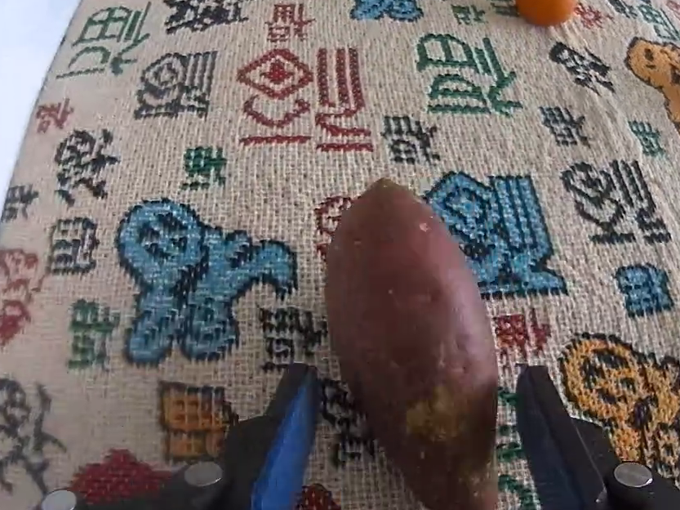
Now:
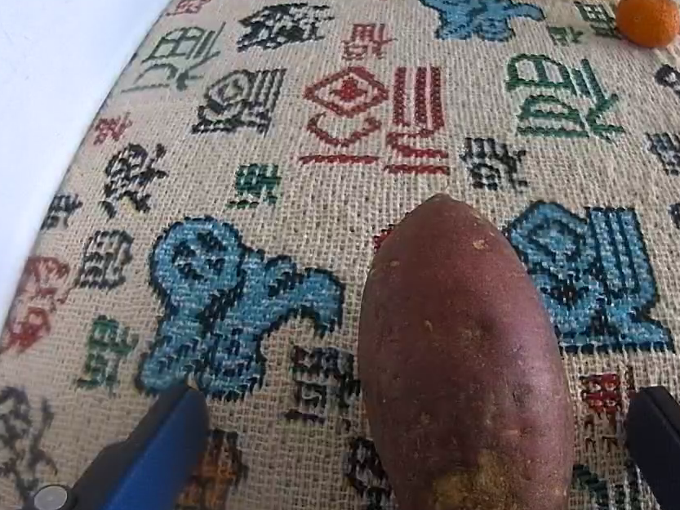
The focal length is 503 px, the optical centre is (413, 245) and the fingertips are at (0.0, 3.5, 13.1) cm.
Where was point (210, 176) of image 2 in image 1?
[160, 160]
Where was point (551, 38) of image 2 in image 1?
[455, 17]
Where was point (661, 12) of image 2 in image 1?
out of view
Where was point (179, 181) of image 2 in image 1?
[131, 166]
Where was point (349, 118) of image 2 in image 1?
[280, 99]
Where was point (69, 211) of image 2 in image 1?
[26, 201]
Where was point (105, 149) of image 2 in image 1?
[51, 137]
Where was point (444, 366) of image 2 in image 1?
[404, 324]
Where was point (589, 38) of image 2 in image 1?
[490, 16]
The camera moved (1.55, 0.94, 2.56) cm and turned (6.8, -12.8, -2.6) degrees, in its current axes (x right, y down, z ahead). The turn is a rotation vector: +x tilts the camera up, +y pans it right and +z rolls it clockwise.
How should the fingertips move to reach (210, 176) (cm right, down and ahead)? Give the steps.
In image 1: (160, 160)
Lens distortion: too large to triangulate
Depth: about 15.4 cm
Right of the camera: about -6.6 cm
Down from the camera: about -2.3 cm
Offset = (right, down, depth) - fingertips = (-6.6, -2.3, 15.4) - (0.0, 3.5, 13.1) = (-6.6, -5.8, 2.3) cm
Between the fingers? no
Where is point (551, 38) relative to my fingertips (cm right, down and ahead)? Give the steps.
In image 1: (455, 17)
Lens distortion: noticeable, but triangulation still works here
With the camera's turn undone = (455, 17) rotated by (-6.8, 12.8, 2.6) degrees = (577, 82)
Disparity in y = 82 - 38 = 44 px
Pixels from centre = 82 - 245 = -163 px
Depth = (focal length * move down - pixels from centre * move ahead) / disparity = (503 * 0.94 - (-163) * 2.56) / 44 = (472.82 - (-417.28)) / 44 = 890.1 / 44 = 20.2 cm
Right of the camera: about 6.1 cm
Down from the camera: about -9.1 cm
Offset = (right, down, depth) - fingertips = (6.1, -9.1, 20.2) - (0.0, 3.5, 13.1) = (6.1, -12.6, 7.1) cm
Between the fingers? no
